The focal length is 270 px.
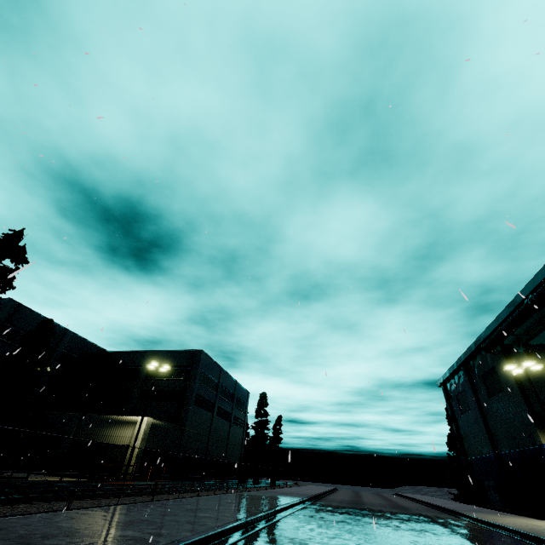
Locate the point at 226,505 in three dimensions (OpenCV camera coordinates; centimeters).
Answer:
(-230, 1175, 1374)

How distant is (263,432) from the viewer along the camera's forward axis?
7050cm

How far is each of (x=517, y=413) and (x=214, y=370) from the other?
37294mm

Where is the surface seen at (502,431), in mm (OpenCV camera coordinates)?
(25214, 17384, 29828)

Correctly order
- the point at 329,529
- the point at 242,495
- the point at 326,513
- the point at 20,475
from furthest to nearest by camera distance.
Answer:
the point at 20,475 > the point at 242,495 > the point at 326,513 > the point at 329,529

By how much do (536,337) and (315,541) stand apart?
26590mm

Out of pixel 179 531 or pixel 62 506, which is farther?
pixel 62 506

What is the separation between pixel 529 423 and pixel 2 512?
3614 cm

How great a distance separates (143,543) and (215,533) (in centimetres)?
236

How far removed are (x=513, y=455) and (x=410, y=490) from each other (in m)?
46.9

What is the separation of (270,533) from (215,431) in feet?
121

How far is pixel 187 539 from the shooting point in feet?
21.5

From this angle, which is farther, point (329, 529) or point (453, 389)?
point (453, 389)

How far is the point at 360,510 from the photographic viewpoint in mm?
19594

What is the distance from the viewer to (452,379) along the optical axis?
41938mm

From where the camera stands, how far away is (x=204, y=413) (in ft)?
129

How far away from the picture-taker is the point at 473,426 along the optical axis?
36.5 metres

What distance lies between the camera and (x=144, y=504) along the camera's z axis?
11750mm

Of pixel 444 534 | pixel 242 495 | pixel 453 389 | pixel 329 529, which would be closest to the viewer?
pixel 329 529

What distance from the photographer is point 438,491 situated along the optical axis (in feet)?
195

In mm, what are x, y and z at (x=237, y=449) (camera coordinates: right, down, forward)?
(-6501, 32503, 50125)

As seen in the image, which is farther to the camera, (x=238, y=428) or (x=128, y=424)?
(x=238, y=428)

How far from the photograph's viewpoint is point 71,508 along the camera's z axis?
9648 millimetres
